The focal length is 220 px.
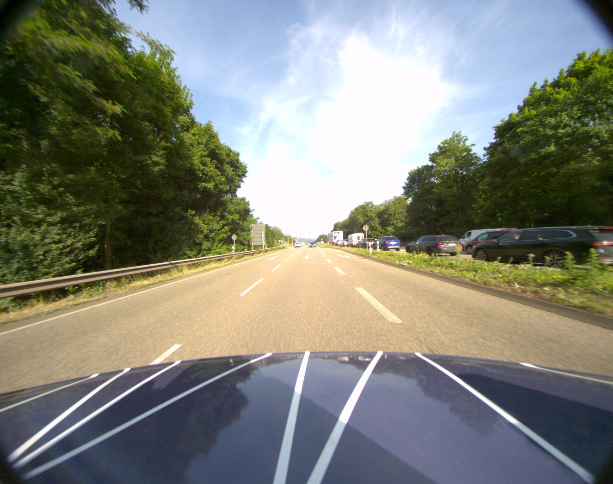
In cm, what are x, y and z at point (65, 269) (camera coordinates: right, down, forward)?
(-804, 82, 714)

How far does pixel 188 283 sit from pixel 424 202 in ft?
123

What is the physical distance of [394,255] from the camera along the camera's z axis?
15.5 metres

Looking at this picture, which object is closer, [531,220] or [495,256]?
[495,256]

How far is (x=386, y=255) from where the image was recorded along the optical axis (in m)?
16.6

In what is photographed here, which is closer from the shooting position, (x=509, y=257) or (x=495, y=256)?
(x=509, y=257)

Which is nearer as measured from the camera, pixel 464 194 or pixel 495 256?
pixel 495 256

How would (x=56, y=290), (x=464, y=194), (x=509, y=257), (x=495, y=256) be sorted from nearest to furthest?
(x=56, y=290) < (x=509, y=257) < (x=495, y=256) < (x=464, y=194)

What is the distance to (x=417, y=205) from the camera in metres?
38.4

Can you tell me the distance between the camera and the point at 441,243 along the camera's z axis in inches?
533

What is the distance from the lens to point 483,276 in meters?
7.43

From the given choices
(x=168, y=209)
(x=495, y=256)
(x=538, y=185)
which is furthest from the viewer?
(x=538, y=185)

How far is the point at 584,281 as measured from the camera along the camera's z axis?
4.81m

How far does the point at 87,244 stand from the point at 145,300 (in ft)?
13.8

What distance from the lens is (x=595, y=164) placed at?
1479 centimetres

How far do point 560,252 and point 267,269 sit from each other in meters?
12.8

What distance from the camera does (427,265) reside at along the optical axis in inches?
418

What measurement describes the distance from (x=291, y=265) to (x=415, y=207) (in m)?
32.6

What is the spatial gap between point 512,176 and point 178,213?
91.0ft

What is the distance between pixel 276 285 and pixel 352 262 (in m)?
8.92

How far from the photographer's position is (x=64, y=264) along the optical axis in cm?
705

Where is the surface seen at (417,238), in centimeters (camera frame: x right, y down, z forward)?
(2265, -129, 4454)

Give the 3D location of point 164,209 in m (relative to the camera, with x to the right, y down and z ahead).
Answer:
(-9.97, -2.42, 15.00)
